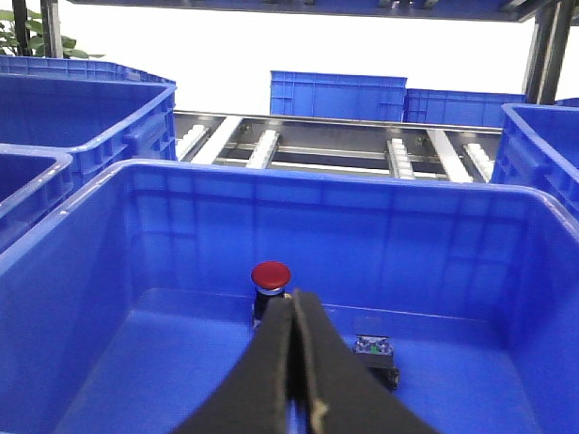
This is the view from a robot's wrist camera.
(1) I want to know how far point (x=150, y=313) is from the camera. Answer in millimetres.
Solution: 499 millimetres
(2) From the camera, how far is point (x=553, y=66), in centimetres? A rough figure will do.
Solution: 126 centimetres
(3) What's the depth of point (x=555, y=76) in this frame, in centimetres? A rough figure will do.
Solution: 127 centimetres
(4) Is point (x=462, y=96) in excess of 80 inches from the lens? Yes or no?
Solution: no
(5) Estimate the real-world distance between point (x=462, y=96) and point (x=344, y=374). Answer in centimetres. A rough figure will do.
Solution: 154 centimetres
